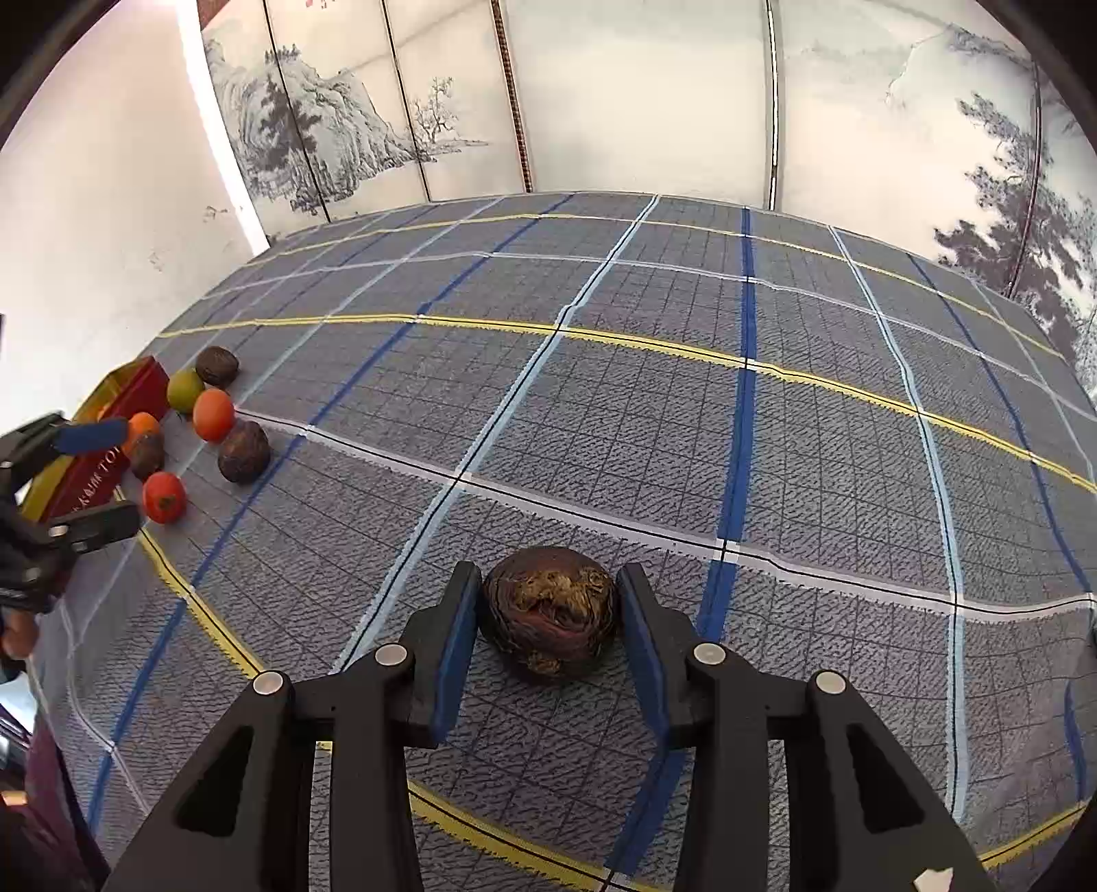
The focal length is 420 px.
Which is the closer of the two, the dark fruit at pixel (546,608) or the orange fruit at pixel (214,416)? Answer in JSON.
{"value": "dark fruit"}
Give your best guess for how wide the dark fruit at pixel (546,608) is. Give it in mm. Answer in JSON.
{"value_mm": 35}
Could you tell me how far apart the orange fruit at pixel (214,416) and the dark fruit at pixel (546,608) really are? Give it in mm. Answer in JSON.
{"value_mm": 242}
